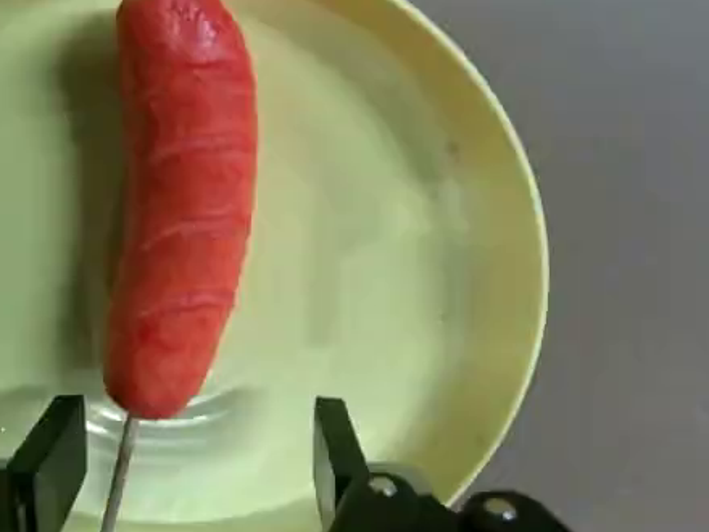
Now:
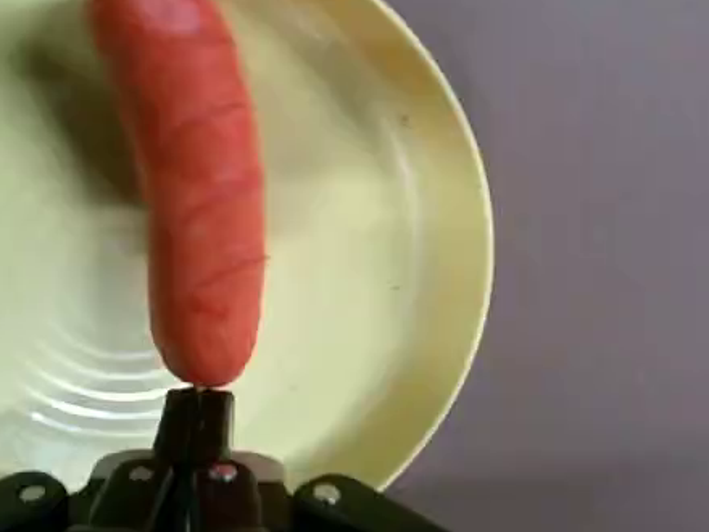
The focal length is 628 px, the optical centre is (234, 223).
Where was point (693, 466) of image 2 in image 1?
out of view
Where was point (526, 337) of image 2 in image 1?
[576, 371]
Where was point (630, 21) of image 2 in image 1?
[699, 46]
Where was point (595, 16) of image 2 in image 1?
[660, 41]
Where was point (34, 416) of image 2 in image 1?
hidden
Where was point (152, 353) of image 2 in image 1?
hidden
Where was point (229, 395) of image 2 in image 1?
moved
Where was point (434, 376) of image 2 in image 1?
[480, 411]
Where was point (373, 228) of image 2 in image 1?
[419, 257]
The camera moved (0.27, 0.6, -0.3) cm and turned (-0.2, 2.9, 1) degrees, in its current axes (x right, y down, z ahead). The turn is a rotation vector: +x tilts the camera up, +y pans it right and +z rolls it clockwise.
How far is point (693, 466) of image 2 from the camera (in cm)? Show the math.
Same point in image 1: out of view, so can't triangulate
Depth: about 21.5 cm
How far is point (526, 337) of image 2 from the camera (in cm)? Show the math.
Same point in image 1: (576, 371)
Lens distortion: small
Without the rotation = (576, 371) rotated by (0.2, -2.9, -1) degrees = (538, 359)
Parallax in y = 359 - 337 = 22 px
Pixels from centre = 359 - 223 = 136 px
Depth = (focal length * move down - pixels from centre * move ahead) / parallax = (628 * 0.6 - 136 * (-0.3)) / 22 = (376.8 - (-40.8)) / 22 = 417.6 / 22 = 19.0 cm
